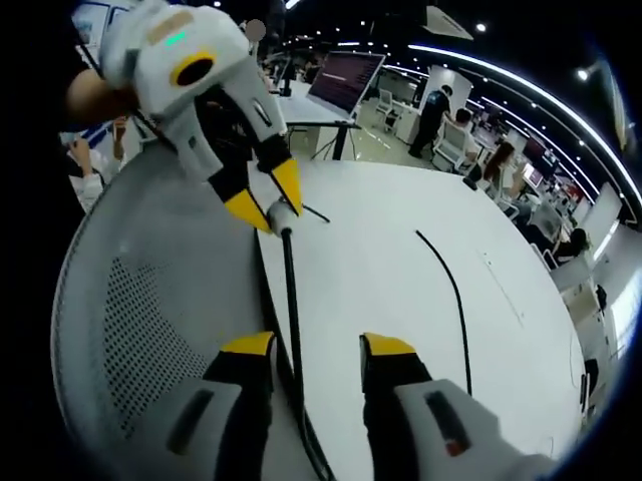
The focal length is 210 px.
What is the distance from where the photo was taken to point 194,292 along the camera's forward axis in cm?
27.8

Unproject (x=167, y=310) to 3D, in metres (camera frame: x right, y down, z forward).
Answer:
(-0.228, 0.101, 0.244)

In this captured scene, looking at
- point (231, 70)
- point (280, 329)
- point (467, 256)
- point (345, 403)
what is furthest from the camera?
point (467, 256)

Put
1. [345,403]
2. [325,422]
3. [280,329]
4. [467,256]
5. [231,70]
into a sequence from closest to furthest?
[231,70] < [325,422] < [345,403] < [280,329] < [467,256]

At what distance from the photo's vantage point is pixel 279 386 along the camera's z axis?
22.2cm

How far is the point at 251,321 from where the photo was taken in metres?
0.276

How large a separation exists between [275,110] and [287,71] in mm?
1298

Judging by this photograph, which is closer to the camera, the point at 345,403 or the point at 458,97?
the point at 345,403

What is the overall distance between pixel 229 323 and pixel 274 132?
250mm

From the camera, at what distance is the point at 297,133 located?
2615 millimetres

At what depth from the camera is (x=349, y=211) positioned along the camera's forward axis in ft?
1.599

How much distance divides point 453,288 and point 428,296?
85 millimetres

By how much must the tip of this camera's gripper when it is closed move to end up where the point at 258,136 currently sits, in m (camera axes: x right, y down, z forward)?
(-0.049, -0.139, 0.010)

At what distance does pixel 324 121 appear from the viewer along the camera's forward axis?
51.8 cm

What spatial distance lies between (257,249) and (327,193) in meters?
0.242

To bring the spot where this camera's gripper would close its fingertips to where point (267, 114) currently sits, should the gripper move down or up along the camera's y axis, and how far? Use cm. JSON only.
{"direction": "up", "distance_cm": 15.5}

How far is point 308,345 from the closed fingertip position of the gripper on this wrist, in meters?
0.165

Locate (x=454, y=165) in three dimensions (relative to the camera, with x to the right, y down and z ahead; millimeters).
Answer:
(1750, -999, 2213)

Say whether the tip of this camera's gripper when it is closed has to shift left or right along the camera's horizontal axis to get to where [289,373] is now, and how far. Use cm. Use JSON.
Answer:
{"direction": "left", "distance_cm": 4.4}

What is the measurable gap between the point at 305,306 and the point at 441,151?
117.44 inches

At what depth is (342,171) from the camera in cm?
62.4

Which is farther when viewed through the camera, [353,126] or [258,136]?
[353,126]

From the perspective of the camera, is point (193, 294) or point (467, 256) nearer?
point (193, 294)

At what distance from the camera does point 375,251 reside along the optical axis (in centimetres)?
41.7

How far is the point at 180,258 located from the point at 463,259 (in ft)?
2.090

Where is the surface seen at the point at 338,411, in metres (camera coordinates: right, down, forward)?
(0.024, 0.217, 0.208)

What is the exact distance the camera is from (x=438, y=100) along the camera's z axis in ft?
7.781
